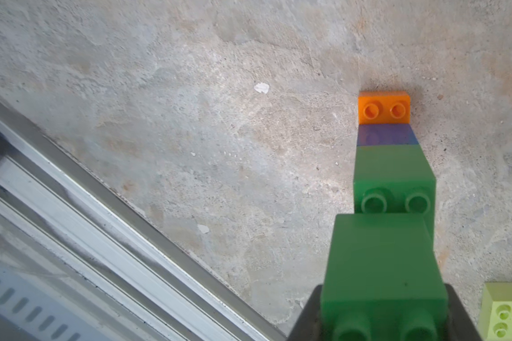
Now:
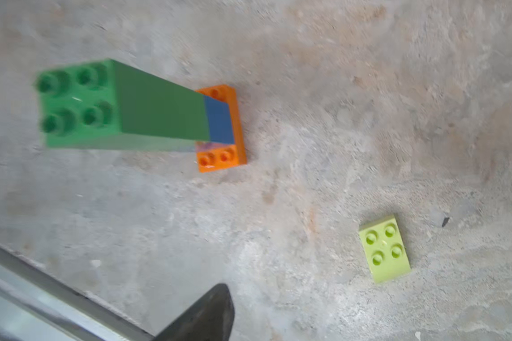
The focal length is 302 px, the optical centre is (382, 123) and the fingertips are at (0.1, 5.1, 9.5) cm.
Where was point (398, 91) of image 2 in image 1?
out of view
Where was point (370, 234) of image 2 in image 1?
[504, 309]
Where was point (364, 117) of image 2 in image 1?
out of view
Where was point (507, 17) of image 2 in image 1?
out of view
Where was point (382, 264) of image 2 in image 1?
[504, 337]
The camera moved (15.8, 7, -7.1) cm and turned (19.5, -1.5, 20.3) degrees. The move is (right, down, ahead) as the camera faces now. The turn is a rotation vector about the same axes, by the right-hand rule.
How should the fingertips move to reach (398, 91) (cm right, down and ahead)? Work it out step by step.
Same point in image 1: out of view, so can't triangulate
Depth by eye ≈ 27.3 cm
Right of the camera ≈ 1.4 cm
Down from the camera ≈ -2.6 cm
From the fingertips = (right, down, depth) - fingertips = (1.4, -2.6, 27.3) - (0.1, 5.1, 9.5) = (1.3, -7.7, 17.8) cm
If I closed now, would that point be between the fingertips? no
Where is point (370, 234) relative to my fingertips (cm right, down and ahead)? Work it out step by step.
Same point in image 1: (504, 309)
Lens distortion: small
Corrected for the turn = (504, 309) rotated by (-19.5, 1.5, -20.3) degrees = (651, 414)
Disparity in x = 651 - 370 = 281 px
Pixels from centre = 651 - 382 = 269 px
Depth = (focal length · move right - pixels from centre · move ahead) / disparity = (302 · 15.8 - 269 · (-7.1)) / 281 = (4771.6 - (-1909.9)) / 281 = 6681.5 / 281 = 23.8 cm
Right of the camera ≈ -0.9 cm
Down from the camera ≈ 8.2 cm
From the fingertips = (right, down, depth) - fingertips = (-0.9, 8.2, 23.8) - (0.1, 5.1, 9.5) = (-1.0, 3.1, 14.3) cm
If I closed now, would that point be between the fingertips? no
